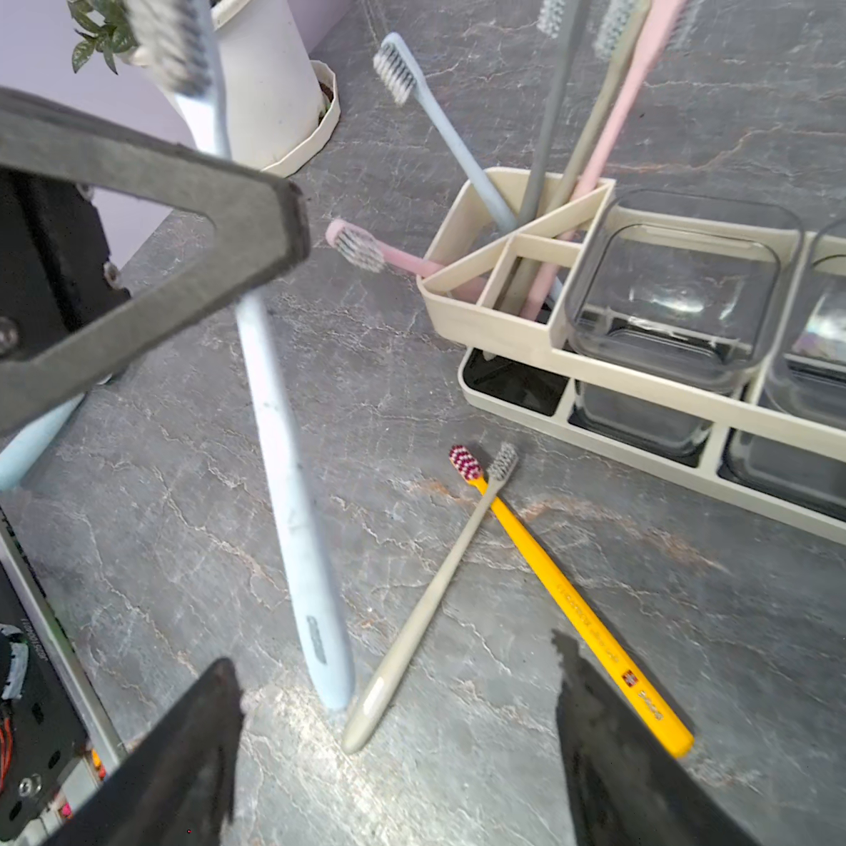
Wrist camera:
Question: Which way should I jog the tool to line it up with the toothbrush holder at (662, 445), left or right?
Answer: right

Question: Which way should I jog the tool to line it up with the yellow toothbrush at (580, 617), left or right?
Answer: right

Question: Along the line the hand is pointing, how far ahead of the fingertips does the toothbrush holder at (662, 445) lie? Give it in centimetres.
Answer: 16.9 centimetres

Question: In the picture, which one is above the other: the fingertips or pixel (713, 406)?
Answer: pixel (713, 406)

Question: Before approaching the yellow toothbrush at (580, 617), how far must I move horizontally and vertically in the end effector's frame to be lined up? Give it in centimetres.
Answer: right by 9.5 centimetres, down by 11.1 centimetres

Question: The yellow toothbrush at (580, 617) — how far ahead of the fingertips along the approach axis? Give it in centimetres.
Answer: 11.8 centimetres

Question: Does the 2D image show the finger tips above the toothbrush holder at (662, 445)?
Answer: no

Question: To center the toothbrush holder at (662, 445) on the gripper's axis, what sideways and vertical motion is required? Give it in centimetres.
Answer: right by 14.6 centimetres, down by 4.4 centimetres

